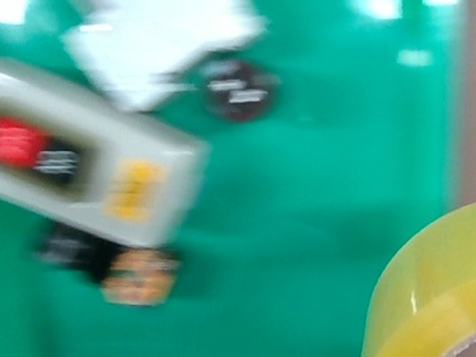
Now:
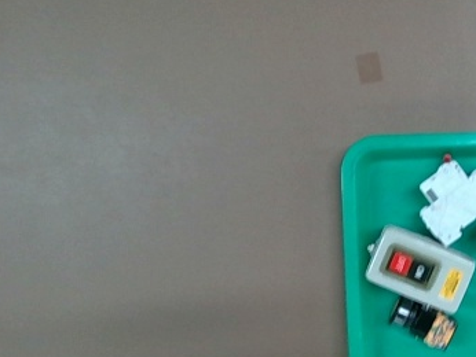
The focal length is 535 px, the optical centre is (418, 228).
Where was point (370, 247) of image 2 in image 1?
out of view
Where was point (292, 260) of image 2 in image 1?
out of view
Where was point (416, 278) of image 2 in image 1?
[50, 175]
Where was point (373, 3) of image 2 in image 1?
out of view
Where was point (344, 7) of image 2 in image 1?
out of view
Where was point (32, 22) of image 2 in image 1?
out of view
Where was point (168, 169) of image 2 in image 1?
out of view
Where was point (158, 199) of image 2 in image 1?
out of view
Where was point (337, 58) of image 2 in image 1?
out of view
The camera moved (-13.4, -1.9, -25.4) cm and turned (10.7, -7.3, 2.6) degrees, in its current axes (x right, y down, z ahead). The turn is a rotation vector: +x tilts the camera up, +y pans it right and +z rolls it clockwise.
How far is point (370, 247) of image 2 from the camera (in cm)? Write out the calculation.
Same point in image 1: out of view, so can't triangulate
Depth ≈ 52.9 cm
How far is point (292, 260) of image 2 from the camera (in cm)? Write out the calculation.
Same point in image 1: out of view, so can't triangulate
Depth ≈ 56.4 cm
